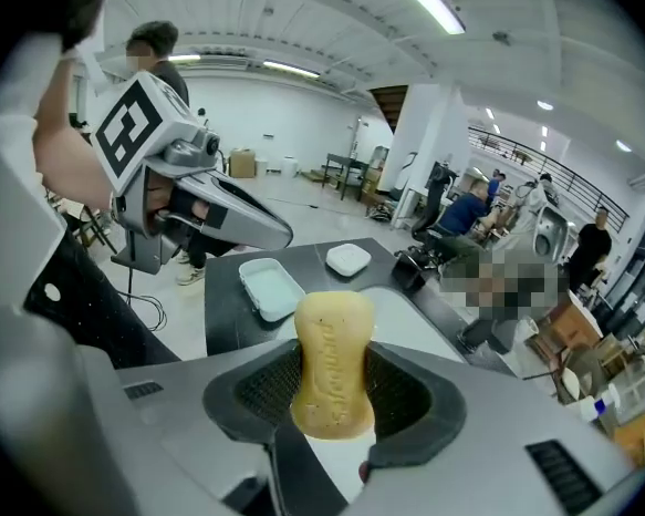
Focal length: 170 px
Question: Range to the tray at 271,287 (millimeters)? Number only.
Answer: 288

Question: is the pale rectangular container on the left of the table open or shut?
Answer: open

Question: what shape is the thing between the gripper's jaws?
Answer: it's a rounded bar that narrows in the middle, a bit like a peanut.

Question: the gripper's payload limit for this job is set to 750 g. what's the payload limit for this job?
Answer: 750 g

Question: Please report the distance between the lens and the spot at 426,194. (in millimeters) Number only.
Answer: 2092

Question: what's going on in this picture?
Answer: a gripper is holding a yellow bar that looks like soap over a dark table with a pale container on it, in a busy white workshop with people around.

